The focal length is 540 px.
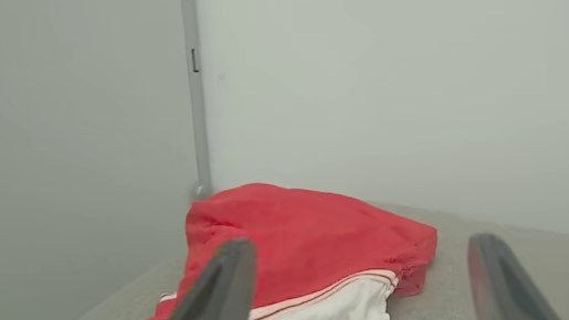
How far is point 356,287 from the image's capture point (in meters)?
0.349

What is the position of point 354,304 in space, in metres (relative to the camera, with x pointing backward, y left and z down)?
(-0.343, -0.044, 0.094)

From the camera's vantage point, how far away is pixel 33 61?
25.87 inches

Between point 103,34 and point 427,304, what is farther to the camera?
point 103,34

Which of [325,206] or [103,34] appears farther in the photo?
[103,34]

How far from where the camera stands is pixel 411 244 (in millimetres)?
398

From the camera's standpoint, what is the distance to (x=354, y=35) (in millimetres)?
776

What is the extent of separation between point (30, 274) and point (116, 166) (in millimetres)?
177

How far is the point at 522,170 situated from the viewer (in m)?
0.704

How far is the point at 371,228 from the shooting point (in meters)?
0.421

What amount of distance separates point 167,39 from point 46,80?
0.209m

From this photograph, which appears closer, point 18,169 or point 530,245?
point 530,245

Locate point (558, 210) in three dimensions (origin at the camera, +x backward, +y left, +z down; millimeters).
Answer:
(-691, -374, 66)

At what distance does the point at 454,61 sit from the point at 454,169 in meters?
0.152

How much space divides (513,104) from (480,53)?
0.080 meters

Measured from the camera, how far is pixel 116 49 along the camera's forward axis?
76.0 cm

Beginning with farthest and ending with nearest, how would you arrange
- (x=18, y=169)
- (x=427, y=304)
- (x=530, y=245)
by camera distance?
(x=18, y=169), (x=530, y=245), (x=427, y=304)

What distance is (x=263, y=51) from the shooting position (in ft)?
2.804

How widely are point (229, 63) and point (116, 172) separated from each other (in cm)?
24.4

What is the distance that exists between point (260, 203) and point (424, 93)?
0.379 metres

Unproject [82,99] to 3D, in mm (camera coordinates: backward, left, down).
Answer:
(-721, 242, -71)

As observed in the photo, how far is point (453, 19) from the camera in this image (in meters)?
0.702

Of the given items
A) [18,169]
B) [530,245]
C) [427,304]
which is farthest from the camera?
[18,169]
